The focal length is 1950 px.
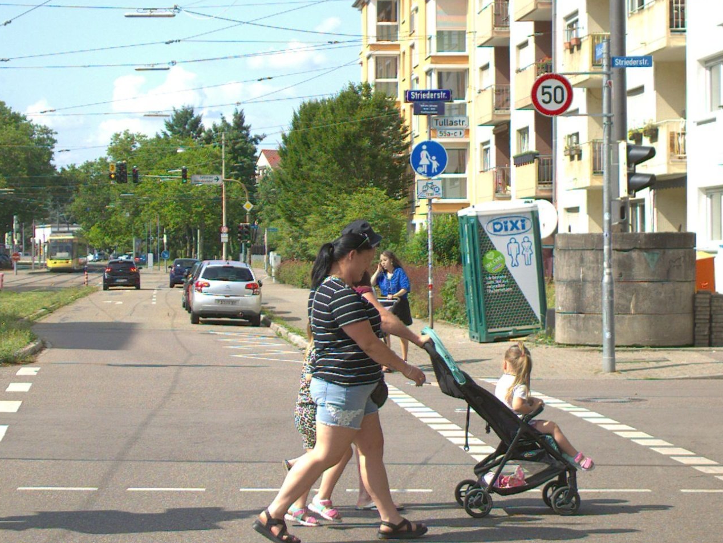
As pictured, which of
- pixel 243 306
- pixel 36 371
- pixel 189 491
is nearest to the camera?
pixel 189 491

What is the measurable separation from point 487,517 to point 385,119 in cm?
6932

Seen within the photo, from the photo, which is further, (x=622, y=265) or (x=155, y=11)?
(x=155, y=11)

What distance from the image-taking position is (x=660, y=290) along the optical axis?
29.7 m

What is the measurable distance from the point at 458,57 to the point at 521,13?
6.14m

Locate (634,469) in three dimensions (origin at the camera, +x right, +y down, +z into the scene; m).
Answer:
(1.94, 1.40, 13.94)

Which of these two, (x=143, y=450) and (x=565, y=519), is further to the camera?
(x=143, y=450)

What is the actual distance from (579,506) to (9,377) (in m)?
13.9

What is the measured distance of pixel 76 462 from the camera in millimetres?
14132

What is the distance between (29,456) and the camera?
14435mm

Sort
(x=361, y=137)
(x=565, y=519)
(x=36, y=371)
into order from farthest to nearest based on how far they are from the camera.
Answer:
(x=361, y=137) → (x=36, y=371) → (x=565, y=519)

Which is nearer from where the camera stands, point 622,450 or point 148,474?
point 148,474

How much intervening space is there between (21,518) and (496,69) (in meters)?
63.0

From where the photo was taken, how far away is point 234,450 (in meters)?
15.2

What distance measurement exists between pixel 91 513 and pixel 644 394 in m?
11.9

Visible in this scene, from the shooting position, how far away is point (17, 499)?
1183 cm

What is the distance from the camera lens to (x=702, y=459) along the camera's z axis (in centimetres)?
1480

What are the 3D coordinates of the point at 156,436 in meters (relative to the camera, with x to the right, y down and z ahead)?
(-1.71, 1.36, 16.23)

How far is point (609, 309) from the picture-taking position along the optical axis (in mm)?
29887

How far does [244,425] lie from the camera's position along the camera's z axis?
17.4 meters

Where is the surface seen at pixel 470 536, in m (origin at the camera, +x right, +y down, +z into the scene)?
(0.58, 1.40, 10.42)

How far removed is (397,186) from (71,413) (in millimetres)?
61787

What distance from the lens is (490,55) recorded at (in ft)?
241
